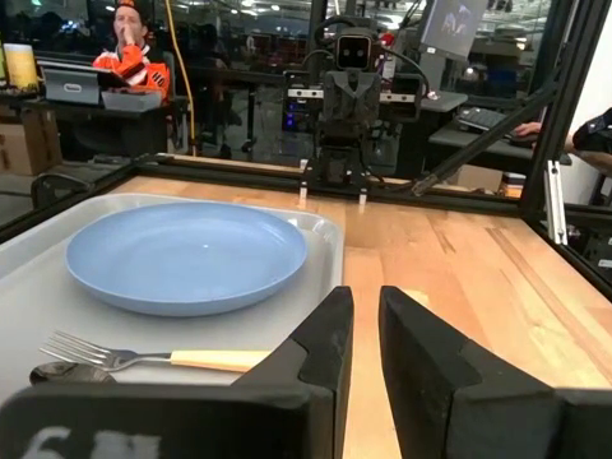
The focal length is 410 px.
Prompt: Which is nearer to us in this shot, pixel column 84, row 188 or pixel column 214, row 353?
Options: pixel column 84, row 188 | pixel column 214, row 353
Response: pixel column 214, row 353

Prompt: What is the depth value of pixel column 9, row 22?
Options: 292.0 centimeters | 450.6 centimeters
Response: 292.0 centimeters

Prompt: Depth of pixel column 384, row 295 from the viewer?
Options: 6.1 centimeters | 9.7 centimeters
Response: 9.7 centimeters

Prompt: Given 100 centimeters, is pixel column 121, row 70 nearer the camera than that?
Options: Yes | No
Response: No

